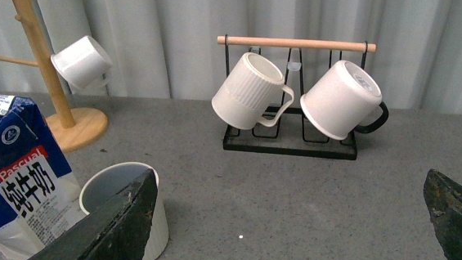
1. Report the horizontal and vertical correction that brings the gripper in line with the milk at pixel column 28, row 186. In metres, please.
Aligning the claw with the milk at pixel column 28, row 186 in the gripper's own frame takes 0.213 m left and 0.138 m down.
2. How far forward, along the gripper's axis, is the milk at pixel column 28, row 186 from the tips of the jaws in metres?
The approach-axis offset between the TCP and the milk at pixel column 28, row 186 is 0.136 m.
